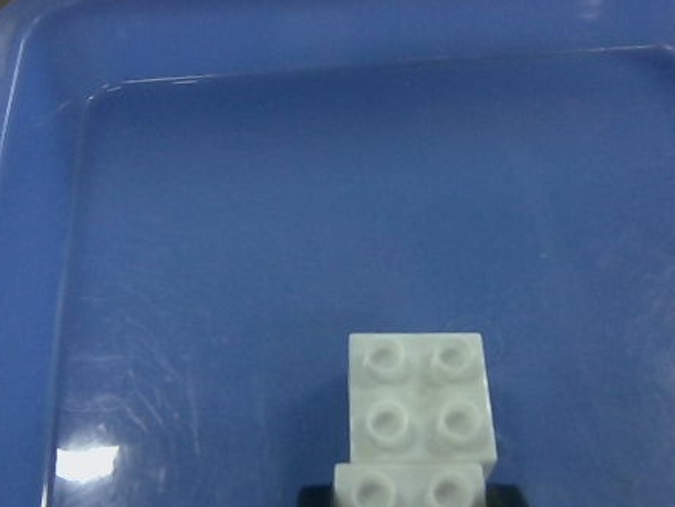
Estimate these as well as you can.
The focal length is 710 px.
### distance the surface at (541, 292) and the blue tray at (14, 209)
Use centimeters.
14.7

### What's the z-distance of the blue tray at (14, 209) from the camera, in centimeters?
19.6

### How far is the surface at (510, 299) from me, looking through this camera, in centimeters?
20.1

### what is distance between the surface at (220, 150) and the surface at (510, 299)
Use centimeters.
10.5

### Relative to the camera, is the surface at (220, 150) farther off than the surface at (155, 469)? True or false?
true

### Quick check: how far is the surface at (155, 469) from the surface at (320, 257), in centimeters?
7.4

